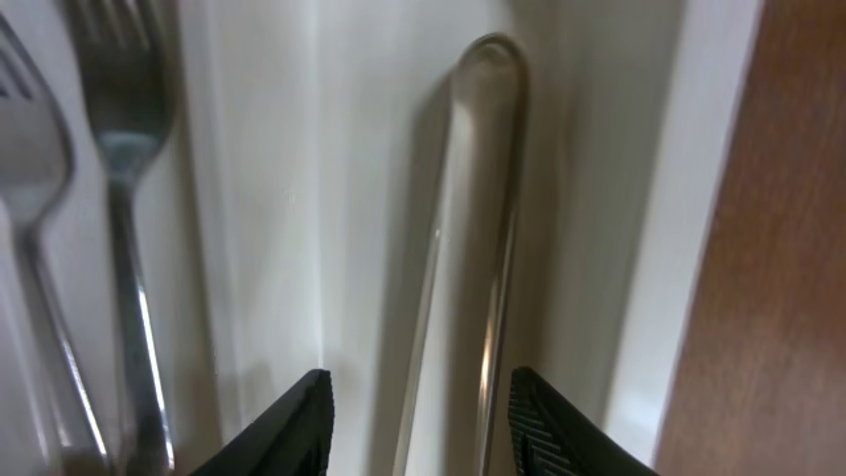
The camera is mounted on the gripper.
How far is the fork @ (113, 24) from my fingertips?
Answer: 13.3 cm
Is the fingertip distance to the slim shiny metal utensil @ (36, 163) shorter than 24 cm? Answer yes or no.
Answer: yes
